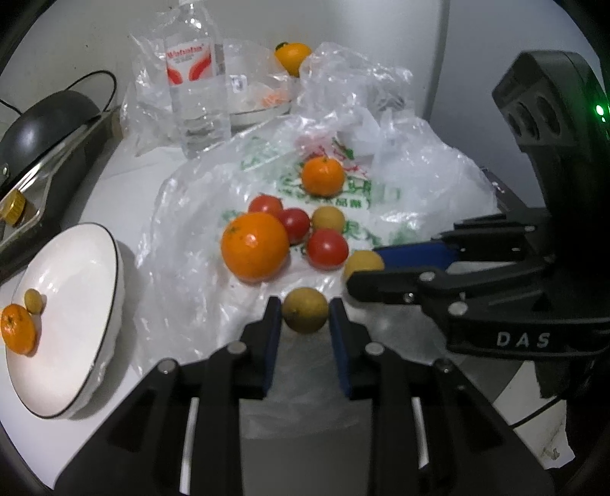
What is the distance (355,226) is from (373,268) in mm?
71

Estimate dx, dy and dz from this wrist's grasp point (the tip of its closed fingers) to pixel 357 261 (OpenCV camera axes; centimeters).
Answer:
(3.2, -2.6, 0.5)

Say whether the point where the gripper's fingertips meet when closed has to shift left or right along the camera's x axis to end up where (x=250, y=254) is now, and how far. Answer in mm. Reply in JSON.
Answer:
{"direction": "left", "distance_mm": 30}

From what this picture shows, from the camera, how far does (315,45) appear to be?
0.45 m

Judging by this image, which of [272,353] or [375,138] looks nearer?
[272,353]

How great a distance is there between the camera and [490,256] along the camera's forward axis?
4.29 inches

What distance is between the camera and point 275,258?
0.453 feet

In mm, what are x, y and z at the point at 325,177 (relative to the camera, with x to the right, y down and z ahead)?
(19, -61, 201)

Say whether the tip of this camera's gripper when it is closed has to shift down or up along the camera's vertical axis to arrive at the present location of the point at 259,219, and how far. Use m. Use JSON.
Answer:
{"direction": "up", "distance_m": 0.051}

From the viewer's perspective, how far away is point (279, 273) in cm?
16.1

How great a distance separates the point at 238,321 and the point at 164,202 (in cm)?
8.8

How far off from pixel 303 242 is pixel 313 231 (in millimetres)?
12

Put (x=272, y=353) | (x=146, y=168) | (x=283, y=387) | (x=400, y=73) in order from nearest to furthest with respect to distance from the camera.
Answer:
(x=272, y=353) → (x=283, y=387) → (x=400, y=73) → (x=146, y=168)

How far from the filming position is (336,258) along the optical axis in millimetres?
152

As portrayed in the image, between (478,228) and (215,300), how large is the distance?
17.1cm

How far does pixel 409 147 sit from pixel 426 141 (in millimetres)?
25

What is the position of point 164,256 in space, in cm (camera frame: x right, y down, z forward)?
(-8.2, 0.6, 12.1)

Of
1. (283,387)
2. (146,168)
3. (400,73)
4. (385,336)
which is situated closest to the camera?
(283,387)

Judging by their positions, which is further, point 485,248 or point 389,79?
point 389,79

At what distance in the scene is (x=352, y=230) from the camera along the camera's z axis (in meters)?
0.19

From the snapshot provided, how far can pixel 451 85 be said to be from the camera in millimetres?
387

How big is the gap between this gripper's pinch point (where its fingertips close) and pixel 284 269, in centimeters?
4.0

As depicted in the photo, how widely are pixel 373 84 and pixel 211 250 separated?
239 millimetres

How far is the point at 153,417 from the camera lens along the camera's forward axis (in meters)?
0.04

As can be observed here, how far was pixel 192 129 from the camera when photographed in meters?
0.22

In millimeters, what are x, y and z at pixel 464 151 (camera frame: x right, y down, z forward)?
(411, -242, 454)

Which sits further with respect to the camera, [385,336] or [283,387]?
[385,336]
